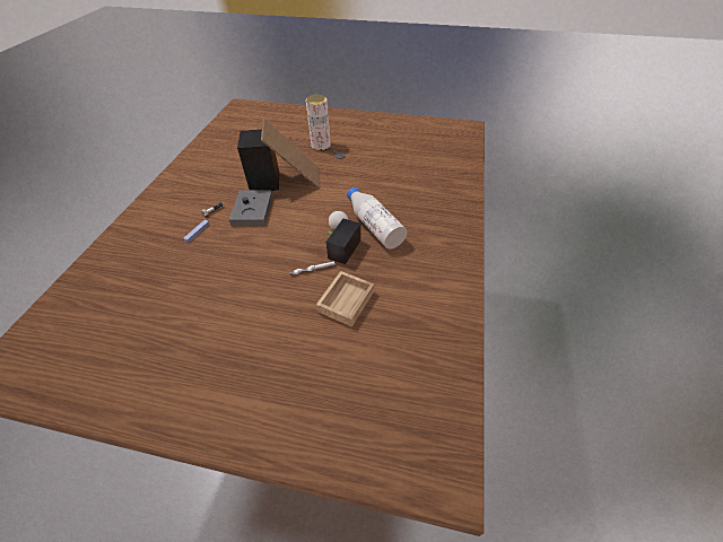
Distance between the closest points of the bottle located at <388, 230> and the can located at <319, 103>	23.5 centimetres
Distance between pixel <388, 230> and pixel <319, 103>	41.6 centimetres
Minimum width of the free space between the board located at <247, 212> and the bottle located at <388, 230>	17.9 centimetres
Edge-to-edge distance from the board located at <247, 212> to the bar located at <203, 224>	4.8 centimetres
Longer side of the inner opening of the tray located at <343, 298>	7.6 centimetres
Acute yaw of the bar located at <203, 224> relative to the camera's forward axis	27 degrees
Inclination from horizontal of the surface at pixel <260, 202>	0 degrees
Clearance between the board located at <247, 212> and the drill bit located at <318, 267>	15.9 centimetres
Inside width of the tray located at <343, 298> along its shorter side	5.9 centimetres
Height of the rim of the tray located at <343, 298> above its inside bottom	1.7 centimetres
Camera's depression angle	49 degrees
